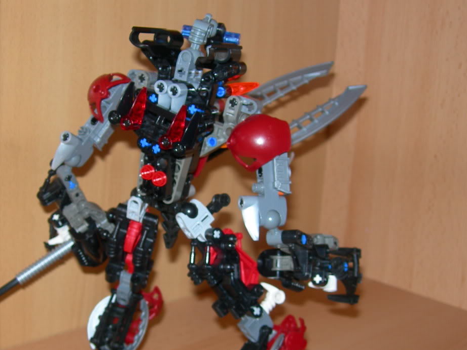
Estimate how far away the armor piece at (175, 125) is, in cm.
46.8
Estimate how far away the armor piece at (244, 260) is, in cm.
53.0
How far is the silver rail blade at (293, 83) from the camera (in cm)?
52.8
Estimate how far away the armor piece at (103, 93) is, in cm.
52.2
